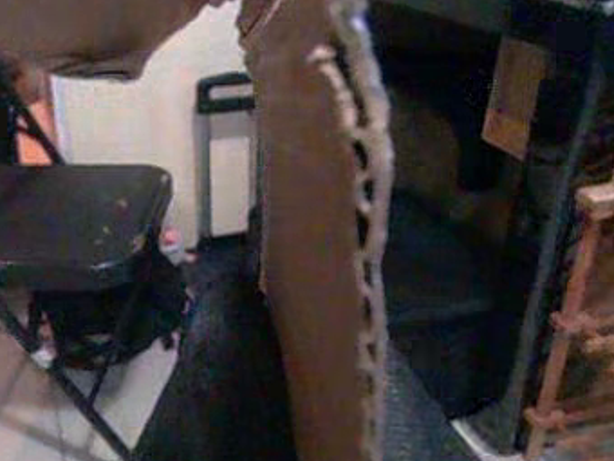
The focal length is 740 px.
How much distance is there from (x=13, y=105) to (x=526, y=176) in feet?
2.624

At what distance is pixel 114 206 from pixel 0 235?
166mm

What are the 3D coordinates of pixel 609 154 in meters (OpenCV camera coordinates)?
(0.381, -0.096, 0.986)

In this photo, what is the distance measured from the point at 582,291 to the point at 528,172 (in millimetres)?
173

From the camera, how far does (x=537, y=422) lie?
43.45 inches

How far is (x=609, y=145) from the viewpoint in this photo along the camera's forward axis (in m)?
0.978

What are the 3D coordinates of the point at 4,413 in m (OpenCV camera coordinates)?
(-0.499, 0.301, 1.144)

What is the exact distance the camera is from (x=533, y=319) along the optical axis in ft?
3.465

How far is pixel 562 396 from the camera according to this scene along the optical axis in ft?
3.734

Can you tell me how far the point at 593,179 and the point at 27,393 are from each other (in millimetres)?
928

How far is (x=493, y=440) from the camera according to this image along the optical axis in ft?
3.822

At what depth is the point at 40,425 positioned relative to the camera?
112.7cm

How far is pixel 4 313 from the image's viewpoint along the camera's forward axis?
902 millimetres

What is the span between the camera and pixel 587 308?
1.068 metres

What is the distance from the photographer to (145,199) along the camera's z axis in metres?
1.054

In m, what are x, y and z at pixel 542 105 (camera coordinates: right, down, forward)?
(0.296, -0.158, 0.980)
